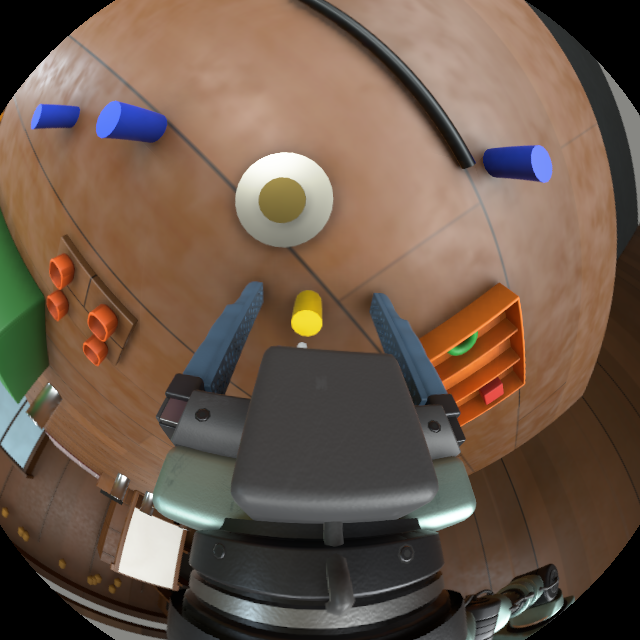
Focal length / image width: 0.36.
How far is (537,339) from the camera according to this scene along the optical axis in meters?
0.20

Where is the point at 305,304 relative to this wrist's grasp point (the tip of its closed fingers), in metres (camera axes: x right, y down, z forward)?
(-0.008, 0.007, -0.021)

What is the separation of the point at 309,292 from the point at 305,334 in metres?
0.03

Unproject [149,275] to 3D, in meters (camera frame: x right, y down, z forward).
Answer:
(-0.146, -0.038, 0.156)

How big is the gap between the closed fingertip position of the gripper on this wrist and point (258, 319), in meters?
0.05

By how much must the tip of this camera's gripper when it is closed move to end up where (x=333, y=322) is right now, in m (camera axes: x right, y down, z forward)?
(0.012, 0.019, 0.014)

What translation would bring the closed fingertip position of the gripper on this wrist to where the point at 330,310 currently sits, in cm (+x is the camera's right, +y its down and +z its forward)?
(1.0, 1.0, 0.8)

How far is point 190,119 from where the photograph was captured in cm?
9.5

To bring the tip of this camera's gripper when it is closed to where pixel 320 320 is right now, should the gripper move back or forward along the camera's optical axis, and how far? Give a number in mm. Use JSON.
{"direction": "back", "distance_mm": 23}

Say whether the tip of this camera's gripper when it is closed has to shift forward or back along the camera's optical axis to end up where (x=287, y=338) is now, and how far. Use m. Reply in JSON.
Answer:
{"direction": "forward", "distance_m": 0.022}

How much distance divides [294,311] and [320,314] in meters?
0.02

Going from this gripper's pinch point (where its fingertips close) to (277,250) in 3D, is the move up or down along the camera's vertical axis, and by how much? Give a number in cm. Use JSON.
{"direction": "up", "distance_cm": 3.1}

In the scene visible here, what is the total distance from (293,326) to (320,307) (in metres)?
0.02

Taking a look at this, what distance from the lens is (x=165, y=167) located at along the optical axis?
0.368 ft

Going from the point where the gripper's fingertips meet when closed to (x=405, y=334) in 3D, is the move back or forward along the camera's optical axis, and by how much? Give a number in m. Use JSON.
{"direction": "back", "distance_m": 0.049}

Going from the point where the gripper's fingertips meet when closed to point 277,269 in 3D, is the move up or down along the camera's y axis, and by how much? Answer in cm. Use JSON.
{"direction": "up", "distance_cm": 1.9}

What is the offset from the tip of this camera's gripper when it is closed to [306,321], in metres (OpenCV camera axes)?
(-0.007, 0.018, -0.022)

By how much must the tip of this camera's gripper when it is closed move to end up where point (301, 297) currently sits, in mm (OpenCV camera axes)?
(-11, 1, -9)

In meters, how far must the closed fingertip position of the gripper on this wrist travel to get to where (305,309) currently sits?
0.03

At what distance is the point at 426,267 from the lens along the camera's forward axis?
157 millimetres
